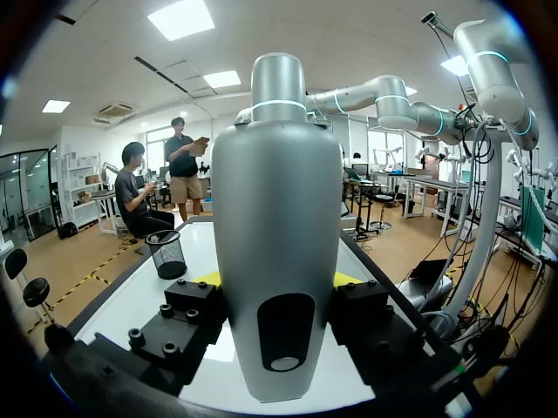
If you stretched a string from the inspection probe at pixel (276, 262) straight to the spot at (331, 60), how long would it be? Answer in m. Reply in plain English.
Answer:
They're about 3.17 metres apart.
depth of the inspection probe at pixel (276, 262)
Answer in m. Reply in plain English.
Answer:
0.07 metres from the camera.
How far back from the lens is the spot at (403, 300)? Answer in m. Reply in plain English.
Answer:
It's about 0.26 metres away.
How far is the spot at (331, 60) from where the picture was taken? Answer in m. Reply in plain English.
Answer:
The spot at (331, 60) sits about 2.14 metres away.
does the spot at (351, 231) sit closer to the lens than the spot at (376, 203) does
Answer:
Yep.
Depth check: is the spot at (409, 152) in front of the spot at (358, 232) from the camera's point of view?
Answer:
Nope.
